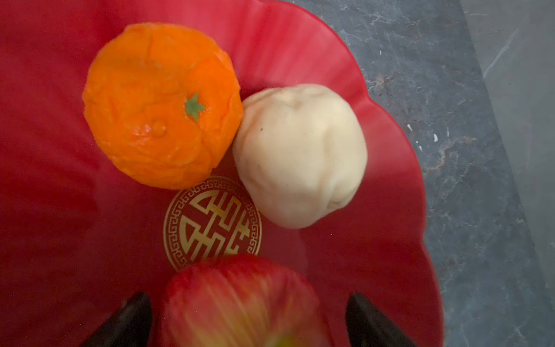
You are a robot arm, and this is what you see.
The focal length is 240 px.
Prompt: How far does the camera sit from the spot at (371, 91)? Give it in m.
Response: 0.258 meters or so.

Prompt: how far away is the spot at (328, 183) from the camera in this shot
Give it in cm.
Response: Close to 11.5 centimeters.

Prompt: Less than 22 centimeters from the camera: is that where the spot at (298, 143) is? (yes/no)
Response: Yes

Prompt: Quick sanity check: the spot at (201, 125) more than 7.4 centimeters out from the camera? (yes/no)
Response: Yes

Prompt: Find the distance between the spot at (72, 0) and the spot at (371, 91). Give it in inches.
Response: Close to 9.8 inches.

